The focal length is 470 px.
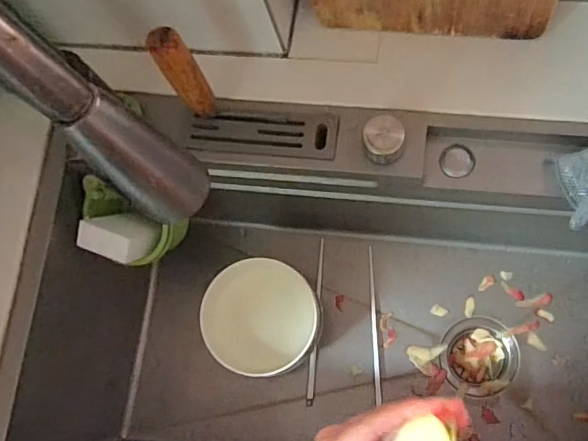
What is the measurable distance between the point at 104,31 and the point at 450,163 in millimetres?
382

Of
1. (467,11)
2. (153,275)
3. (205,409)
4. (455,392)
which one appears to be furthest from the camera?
(153,275)

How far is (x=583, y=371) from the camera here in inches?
22.16

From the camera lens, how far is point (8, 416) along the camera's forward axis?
0.516m

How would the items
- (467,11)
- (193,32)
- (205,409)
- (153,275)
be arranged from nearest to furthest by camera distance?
(467,11)
(193,32)
(205,409)
(153,275)

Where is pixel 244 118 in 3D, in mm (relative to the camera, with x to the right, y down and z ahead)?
(-48, -107, 556)

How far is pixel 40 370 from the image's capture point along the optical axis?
0.553m

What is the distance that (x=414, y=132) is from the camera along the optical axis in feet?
1.676

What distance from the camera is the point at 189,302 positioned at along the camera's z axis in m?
0.709

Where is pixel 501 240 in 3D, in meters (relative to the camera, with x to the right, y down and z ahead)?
(0.301, 0.028, 0.635)

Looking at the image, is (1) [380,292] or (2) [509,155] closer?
(2) [509,155]

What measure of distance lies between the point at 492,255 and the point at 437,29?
30.7 centimetres

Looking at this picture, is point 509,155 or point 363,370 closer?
point 509,155

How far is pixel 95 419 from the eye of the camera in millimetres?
627

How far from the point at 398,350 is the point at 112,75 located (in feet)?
1.541

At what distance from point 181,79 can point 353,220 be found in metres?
0.306

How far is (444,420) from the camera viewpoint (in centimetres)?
23.4

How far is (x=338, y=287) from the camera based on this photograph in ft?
2.225

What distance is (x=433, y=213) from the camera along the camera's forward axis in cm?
66.0

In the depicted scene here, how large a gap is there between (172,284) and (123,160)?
1.457 feet

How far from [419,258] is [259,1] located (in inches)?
14.82

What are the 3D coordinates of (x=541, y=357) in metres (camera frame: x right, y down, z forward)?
(0.346, 0.191, 0.584)

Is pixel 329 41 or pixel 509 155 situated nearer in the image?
pixel 509 155
